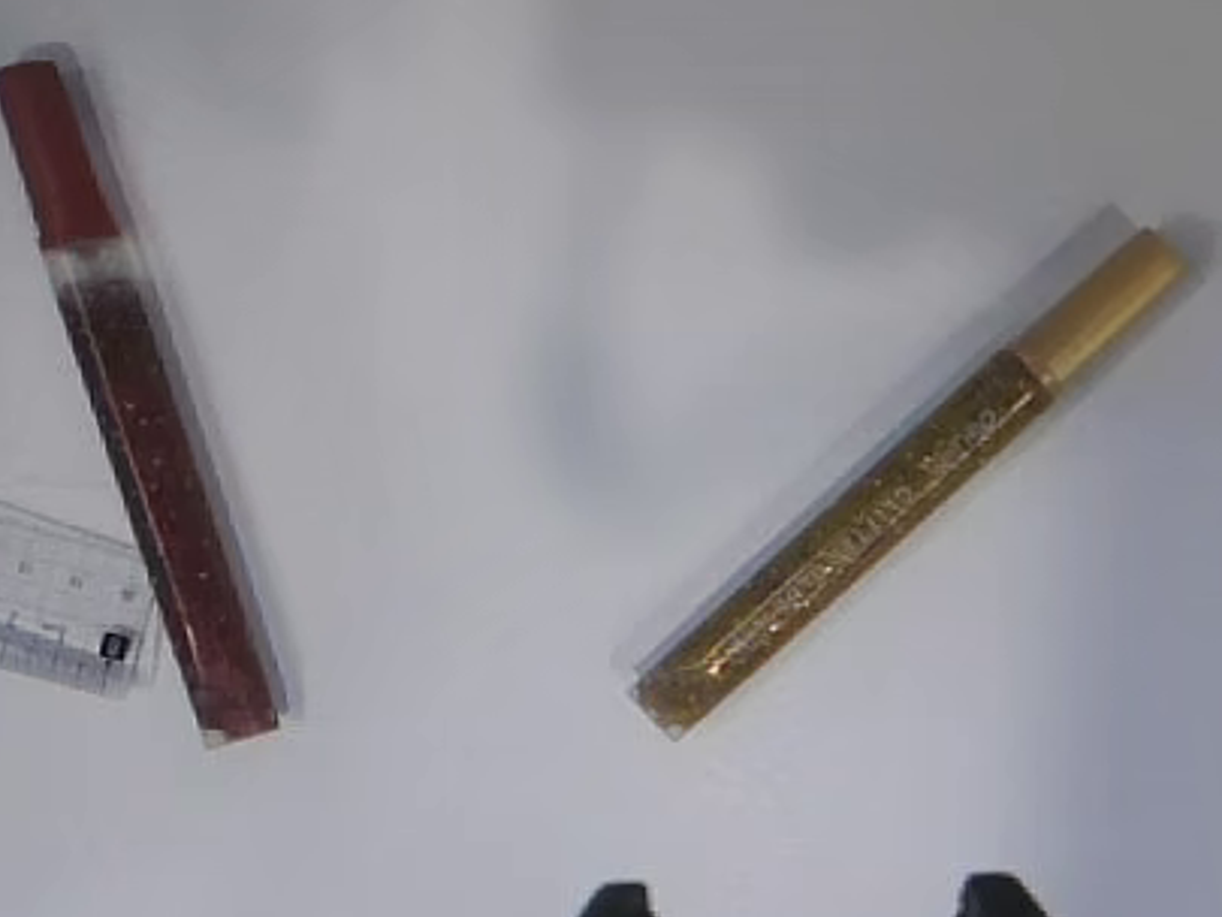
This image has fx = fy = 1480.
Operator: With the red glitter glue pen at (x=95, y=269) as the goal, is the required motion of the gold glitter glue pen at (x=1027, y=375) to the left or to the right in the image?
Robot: left
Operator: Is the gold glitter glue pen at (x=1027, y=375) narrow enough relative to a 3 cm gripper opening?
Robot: yes
